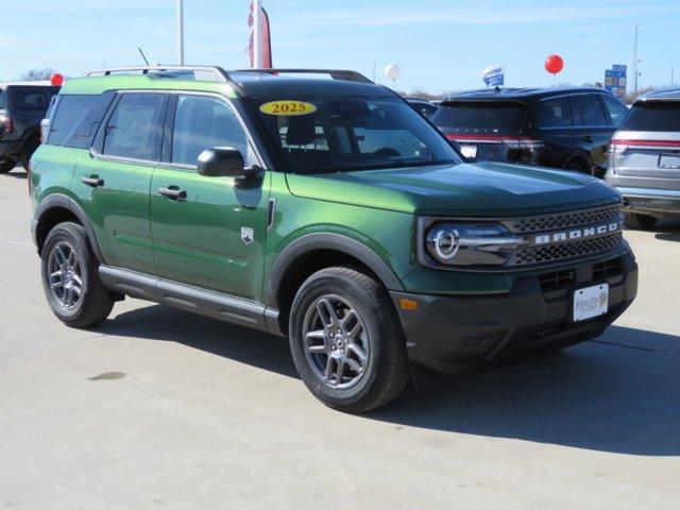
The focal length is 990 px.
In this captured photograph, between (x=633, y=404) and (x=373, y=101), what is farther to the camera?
(x=373, y=101)

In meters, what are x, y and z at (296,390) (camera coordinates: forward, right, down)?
(5.62, -0.24, 0.77)

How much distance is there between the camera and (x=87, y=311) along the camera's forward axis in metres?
6.94

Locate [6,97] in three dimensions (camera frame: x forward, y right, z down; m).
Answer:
(20.27, -6.83, -3.24)

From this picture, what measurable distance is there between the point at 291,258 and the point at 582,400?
69.4 inches

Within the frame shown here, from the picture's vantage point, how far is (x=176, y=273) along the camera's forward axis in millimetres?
6105

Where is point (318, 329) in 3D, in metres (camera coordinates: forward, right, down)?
(5.32, -0.12, 0.40)

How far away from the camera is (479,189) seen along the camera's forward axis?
5004mm

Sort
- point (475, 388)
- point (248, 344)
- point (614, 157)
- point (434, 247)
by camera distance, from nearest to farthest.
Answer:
point (434, 247)
point (475, 388)
point (248, 344)
point (614, 157)

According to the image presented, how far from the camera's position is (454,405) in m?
5.33

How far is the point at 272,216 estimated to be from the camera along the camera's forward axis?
5.44 m

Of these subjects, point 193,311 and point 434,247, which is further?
point 193,311

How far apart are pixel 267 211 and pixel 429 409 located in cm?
139

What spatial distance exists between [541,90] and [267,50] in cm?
1012

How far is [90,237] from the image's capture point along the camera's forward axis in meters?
6.77

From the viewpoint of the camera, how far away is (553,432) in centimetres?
487

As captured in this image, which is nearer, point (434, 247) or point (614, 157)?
point (434, 247)

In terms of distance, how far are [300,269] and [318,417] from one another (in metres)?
0.83

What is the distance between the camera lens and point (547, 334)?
16.6 feet

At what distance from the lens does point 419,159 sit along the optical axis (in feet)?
20.1

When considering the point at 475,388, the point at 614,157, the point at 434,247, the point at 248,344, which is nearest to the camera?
the point at 434,247

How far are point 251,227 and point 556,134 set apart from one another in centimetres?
774

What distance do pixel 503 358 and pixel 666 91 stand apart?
7048 millimetres
